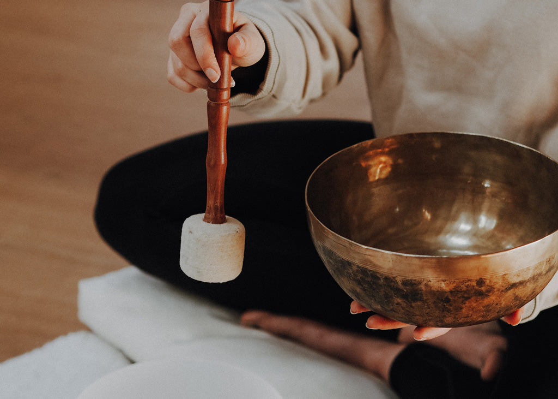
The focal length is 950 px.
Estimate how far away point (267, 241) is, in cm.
117.4
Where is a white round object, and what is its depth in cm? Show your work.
Position in the image: (212, 249)
Edges: (182, 232), (241, 266)
Apparent size = √((241 − 182)² + (266 − 232)²) = 68 px
Physical size ≈ 6.3 cm
Depth = focal length × physical size ÷ apparent size = 950 × 6.3 ÷ 68 = 88.0 cm
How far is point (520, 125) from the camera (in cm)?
109.4
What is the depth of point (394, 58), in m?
1.194
